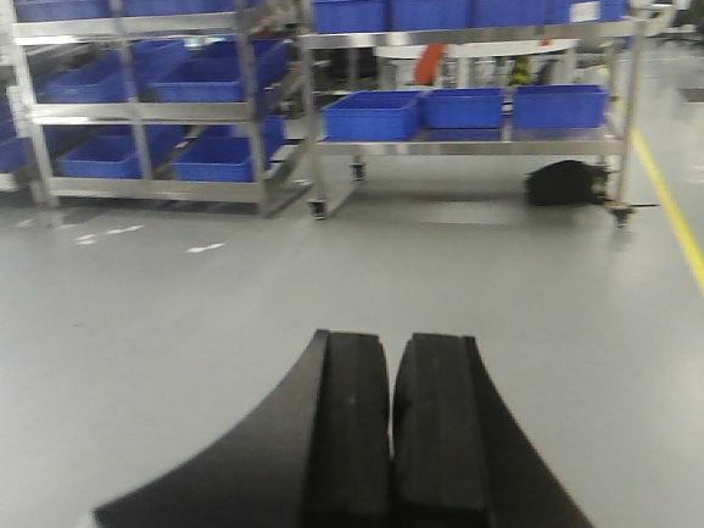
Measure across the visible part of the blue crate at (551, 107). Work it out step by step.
Actual size ≈ 42.7 cm
Edges: (514, 107), (607, 107)
Size in the image = 607 − 514 = 93 px
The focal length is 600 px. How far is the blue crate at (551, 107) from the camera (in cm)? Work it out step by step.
Depth = focal length × actual size / size in the image = 600 × 42.7 / 93 = 275.5 cm
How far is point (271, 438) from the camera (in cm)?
8.1
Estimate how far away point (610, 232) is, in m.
2.624
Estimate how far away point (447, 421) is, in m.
0.088
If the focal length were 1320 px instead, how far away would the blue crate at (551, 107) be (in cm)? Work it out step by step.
Depth = focal length × actual size / size in the image = 1320 × 42.7 / 93 = 606.1 cm
